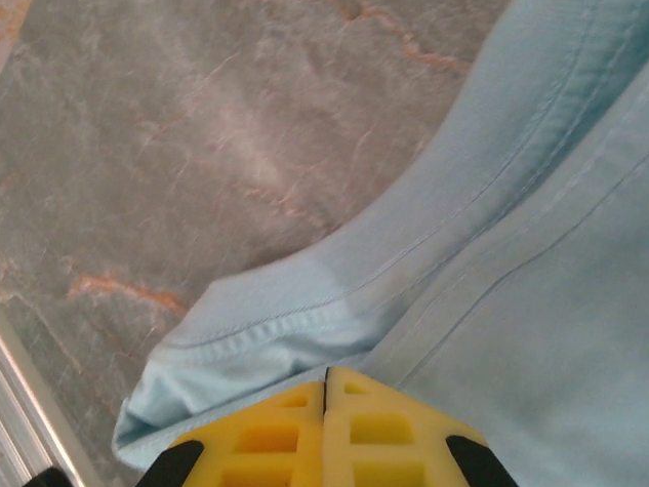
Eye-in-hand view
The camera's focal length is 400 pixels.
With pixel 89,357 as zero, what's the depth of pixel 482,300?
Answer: -9.2 cm
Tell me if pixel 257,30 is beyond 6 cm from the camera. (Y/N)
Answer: Y
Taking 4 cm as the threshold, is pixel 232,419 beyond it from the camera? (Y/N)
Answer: Y
